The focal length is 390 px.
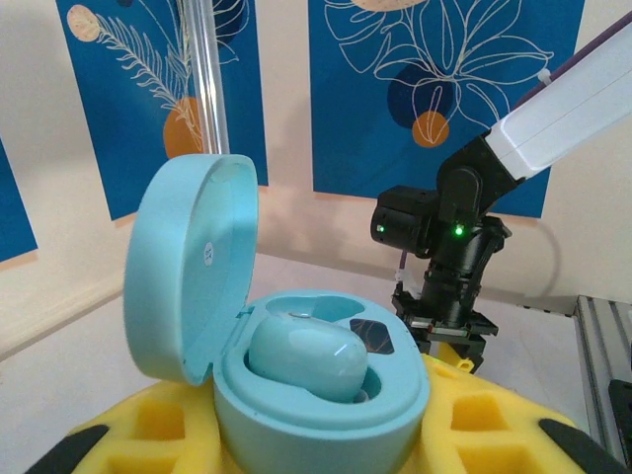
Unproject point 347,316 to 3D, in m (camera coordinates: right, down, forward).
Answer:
(0.008, 0.021, 0.102)

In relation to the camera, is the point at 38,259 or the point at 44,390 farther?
the point at 38,259

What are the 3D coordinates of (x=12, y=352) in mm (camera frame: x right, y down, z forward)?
(-441, 170, 556)

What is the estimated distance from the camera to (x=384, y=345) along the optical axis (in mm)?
81

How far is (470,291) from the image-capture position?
0.397 metres

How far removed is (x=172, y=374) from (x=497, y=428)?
56 mm

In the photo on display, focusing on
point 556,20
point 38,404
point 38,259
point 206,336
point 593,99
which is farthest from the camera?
point 38,259

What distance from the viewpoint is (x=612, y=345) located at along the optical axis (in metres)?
0.524

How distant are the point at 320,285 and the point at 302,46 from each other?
0.440 m

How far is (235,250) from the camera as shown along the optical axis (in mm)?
100

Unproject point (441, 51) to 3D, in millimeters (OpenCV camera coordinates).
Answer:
(198, -291, 612)

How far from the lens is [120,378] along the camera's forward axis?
1.623 ft

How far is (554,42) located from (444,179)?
350 millimetres

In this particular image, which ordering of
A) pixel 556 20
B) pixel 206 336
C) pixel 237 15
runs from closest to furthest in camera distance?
pixel 206 336
pixel 556 20
pixel 237 15

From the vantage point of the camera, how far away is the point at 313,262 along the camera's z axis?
87.3cm

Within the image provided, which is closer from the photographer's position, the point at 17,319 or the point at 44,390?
the point at 44,390

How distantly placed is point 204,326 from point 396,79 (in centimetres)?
66.1

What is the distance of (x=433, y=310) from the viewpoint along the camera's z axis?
41.4 cm

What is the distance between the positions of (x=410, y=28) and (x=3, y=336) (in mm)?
768

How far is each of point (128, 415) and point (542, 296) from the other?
0.743 metres

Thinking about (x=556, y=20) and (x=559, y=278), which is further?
(x=559, y=278)

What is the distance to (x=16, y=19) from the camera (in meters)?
0.516

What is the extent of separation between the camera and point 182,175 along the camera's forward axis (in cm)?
5.8
